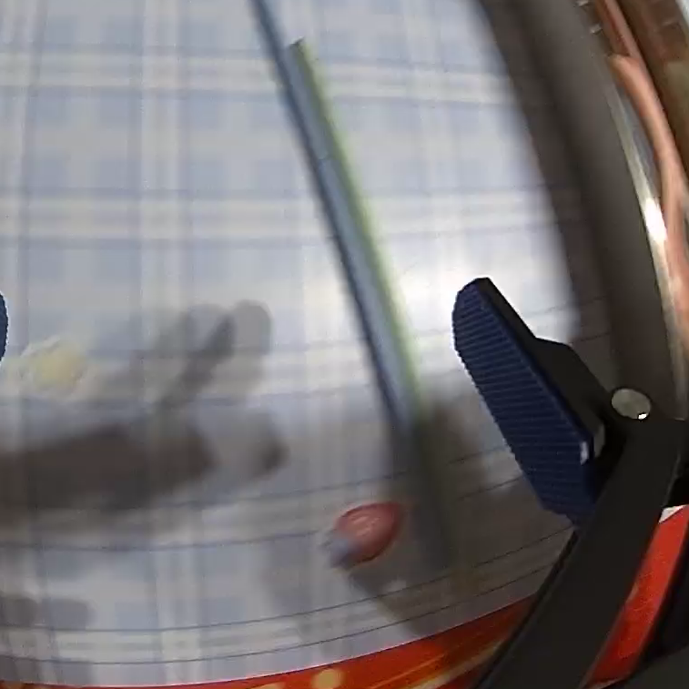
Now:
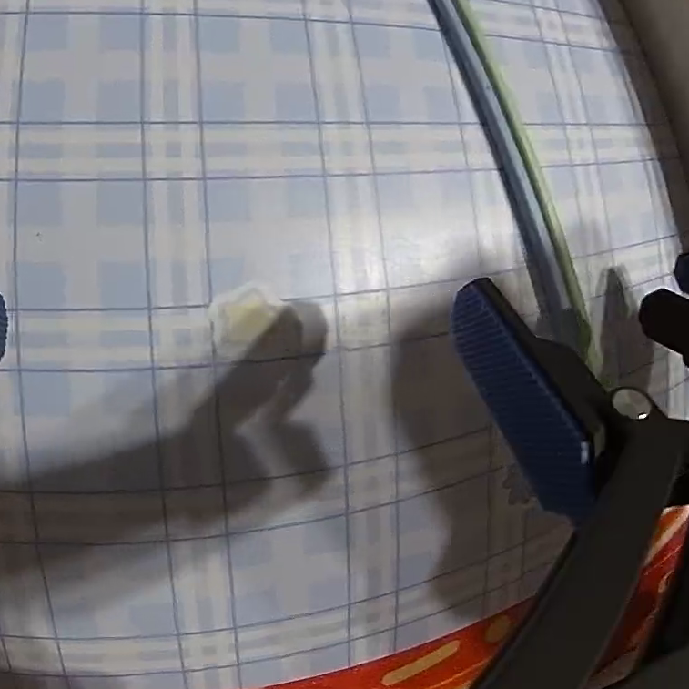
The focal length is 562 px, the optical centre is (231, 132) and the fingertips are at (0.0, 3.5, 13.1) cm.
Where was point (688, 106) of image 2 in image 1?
[595, 167]
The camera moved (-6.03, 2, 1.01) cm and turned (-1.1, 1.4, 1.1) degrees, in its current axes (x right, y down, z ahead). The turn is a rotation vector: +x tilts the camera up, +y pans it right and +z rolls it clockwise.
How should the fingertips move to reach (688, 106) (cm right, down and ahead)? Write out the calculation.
Match in image 1: (595, 167)
Lens distortion: too large to triangulate
Estimated depth ≈ 19.2 cm
Right of the camera ≈ 20.7 cm
Down from the camera ≈ -1.2 cm
Offset = (right, down, depth) - fingertips = (20.7, -1.2, 19.2) - (0.0, 3.5, 13.1) = (20.7, -4.7, 6.1) cm
Would the fingertips close on that exact spot? no
